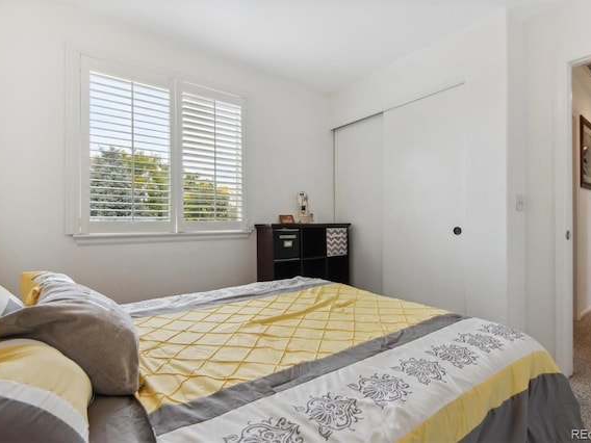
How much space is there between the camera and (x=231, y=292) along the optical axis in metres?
1.98

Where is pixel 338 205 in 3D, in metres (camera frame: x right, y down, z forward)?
(0.52, -0.19, 3.69)

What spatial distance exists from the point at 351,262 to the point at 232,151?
5.77 ft

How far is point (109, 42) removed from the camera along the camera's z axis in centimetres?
240

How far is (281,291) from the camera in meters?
1.99

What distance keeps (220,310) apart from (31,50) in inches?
84.4

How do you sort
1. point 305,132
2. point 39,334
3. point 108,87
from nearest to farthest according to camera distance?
point 39,334
point 108,87
point 305,132

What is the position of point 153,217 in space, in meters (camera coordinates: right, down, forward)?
(-1.14, -0.03, 2.56)

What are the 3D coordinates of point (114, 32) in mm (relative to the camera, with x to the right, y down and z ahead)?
(-1360, -1428, 2417)

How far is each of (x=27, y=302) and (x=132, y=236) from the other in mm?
1381

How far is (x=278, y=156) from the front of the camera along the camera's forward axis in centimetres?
329

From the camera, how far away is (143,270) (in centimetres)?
252

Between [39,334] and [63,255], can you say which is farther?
[63,255]

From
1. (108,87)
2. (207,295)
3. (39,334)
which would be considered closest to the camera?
(39,334)

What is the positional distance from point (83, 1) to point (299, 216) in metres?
2.40

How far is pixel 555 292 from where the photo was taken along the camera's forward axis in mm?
2166

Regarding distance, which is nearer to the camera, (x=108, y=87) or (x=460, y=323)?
(x=460, y=323)

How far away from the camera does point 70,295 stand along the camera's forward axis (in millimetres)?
972

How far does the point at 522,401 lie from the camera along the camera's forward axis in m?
0.98

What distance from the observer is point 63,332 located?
2.64 feet

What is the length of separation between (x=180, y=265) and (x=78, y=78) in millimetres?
1551

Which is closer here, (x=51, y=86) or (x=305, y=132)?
(x=51, y=86)

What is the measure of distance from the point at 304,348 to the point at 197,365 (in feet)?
1.20
